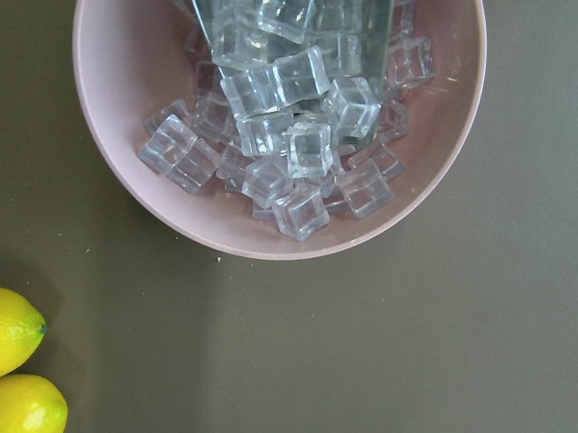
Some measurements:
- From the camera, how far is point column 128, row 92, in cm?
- 24.3 cm
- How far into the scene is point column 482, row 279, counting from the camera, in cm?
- 32.6 cm
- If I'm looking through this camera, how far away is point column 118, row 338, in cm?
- 33.3 cm
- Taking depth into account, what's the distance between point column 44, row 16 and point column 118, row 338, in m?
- 0.247 m
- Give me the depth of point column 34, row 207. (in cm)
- 31.7 cm
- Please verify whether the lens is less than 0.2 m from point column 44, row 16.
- no
